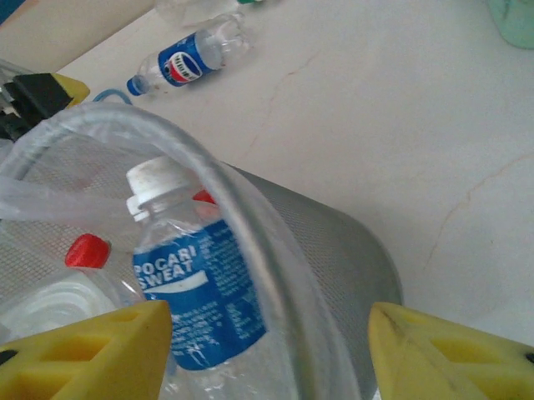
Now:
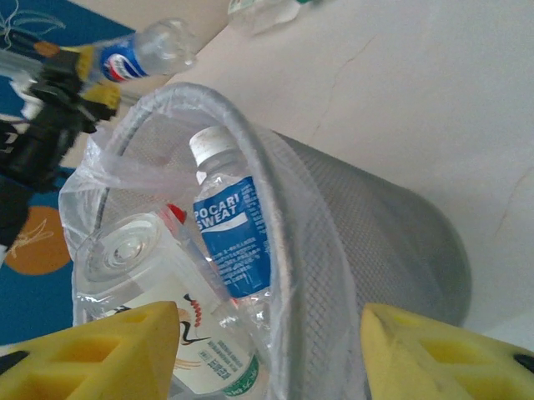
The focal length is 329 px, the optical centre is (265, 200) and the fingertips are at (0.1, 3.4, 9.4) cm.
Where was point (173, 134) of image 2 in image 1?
[99, 155]
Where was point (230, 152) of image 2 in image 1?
[183, 190]
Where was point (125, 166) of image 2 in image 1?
[29, 193]
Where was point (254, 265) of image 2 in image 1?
[215, 335]
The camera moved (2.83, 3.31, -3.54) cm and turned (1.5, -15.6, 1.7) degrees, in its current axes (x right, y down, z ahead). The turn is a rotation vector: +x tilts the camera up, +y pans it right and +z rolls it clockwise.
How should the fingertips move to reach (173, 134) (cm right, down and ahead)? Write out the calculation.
Match in image 1: (99, 155)
Lens distortion: small
Without the rotation = (99, 155) rotated by (-1.5, 15.6, -1.7) degrees = (199, 171)
Shift in y = 171 − 134 = 37 px
Pixels from centre = 171 − 200 = -29 px
Depth = (focal length × move down − pixels from centre × move ahead) / shift = (329 × 3.31 − (-29) × (-3.54)) / 37 = (1088.99 − 102.66) / 37 = 986.33 / 37 = 26.7 cm
Right of the camera = (x − centre x) × depth / focal length = (173 − 265) × 26.7 / 329 = -7.5 cm
Down from the camera = (y − centre y) × depth / focal length = (134 − 200) × 26.7 / 329 = -5.4 cm
From the fingertips = (right, down, depth) − fingertips = (-7.5, -5.4, 26.7) − (0.1, 3.4, 9.4) = (-7.6, -8.8, 17.3) cm
Is that point where the fingertips would close? no
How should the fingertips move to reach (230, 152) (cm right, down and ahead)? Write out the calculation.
Match in image 1: (183, 190)
Lens distortion: small
Without the rotation = (183, 190) rotated by (-1.5, 15.6, -1.7) degrees = (274, 200)
Shift in y = 200 − 152 = 48 px
Pixels from centre = 200 − 200 = 0 px
Depth = (focal length × move down − pixels from centre × move ahead) / shift = (329 × 3.31 − 0 × (-3.54)) / 48 = (1088.99 − 0) / 48 = 1088.99 / 48 = 22.7 cm
Right of the camera = (x − centre x) × depth / focal length = (230 − 265) × 22.7 / 329 = -2.4 cm
Down from the camera = (y − centre y) × depth / focal length = (152 − 200) × 22.7 / 329 = -3.3 cm
From the fingertips = (right, down, depth) − fingertips = (-2.4, -3.3, 22.7) − (0.1, 3.4, 9.4) = (-2.5, -6.7, 13.3) cm
Is that point where the fingertips would close? no
